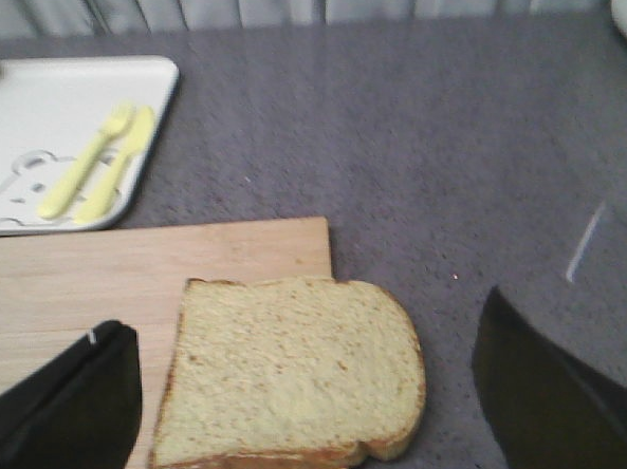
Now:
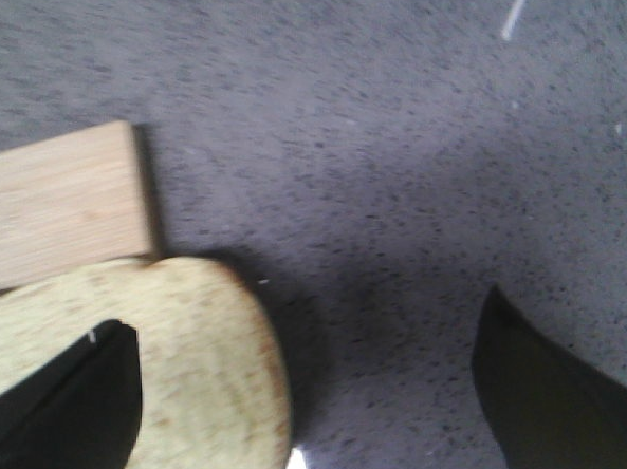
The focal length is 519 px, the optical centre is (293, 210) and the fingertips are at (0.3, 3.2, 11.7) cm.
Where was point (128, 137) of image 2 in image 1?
[325, 226]
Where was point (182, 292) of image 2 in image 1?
[362, 299]
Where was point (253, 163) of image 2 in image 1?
[395, 258]
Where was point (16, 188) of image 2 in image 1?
[254, 240]
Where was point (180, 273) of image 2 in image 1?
[360, 289]
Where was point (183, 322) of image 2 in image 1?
[361, 316]
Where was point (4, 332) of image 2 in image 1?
[249, 301]
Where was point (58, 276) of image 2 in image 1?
[285, 278]
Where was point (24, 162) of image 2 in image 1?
[261, 228]
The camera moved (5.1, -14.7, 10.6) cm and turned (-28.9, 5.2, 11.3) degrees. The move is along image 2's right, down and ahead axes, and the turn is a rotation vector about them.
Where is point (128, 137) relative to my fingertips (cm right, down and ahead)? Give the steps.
Same point in image 1: (325, 226)
Lens distortion: small
Without the rotation = (325, 226) rotated by (28.9, -5.2, -11.3) degrees = (252, -57)
Shift in y = -57 - 137 = -194 px
Pixels from centre = -57 - 210 = -267 px
Depth = (focal length * move down - pixels from centre * move ahead) / shift = (519 * (-14.7) - (-267) * 10.6) / (-194) = (-7629.3 - (-2830.2)) / (-194) = -4799.1 / (-194) = 24.7 cm
Right of the camera = (x - centre x) * depth / focal length = (128 - 293) * 24.7 / 519 = -7.9 cm
Down from the camera = (y - centre y) * depth / focal length = (137 - 210) * 24.7 / 519 = -3.5 cm
Offset = (right, down, depth) - fingertips = (-7.9, -3.5, 24.7) - (0.3, 3.2, 11.7) = (-8.2, -6.7, 13.0) cm
If I closed now, would that point be between the fingertips? no
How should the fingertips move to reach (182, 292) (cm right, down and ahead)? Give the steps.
Same point in image 1: (362, 299)
Lens distortion: small
Without the rotation = (362, 299) rotated by (28.9, -5.2, -11.3) degrees = (306, 20)
Shift in y = 20 - 292 = -272 px
Pixels from centre = 20 - 210 = -190 px
Depth = (focal length * move down - pixels from centre * move ahead) / shift = (519 * (-14.7) - (-190) * 10.6) / (-272) = (-7629.3 - (-2014)) / (-272) = -5615.3 / (-272) = 20.6 cm
Right of the camera = (x - centre x) * depth / focal length = (182 - 293) * 20.6 / 519 = -4.4 cm
Down from the camera = (y - centre y) * depth / focal length = (292 - 210) * 20.6 / 519 = 3.3 cm
Offset = (right, down, depth) - fingertips = (-4.4, 3.3, 20.6) - (0.3, 3.2, 11.7) = (-4.7, 0.1, 8.9) cm
If I closed now, would that point be between the fingertips? no
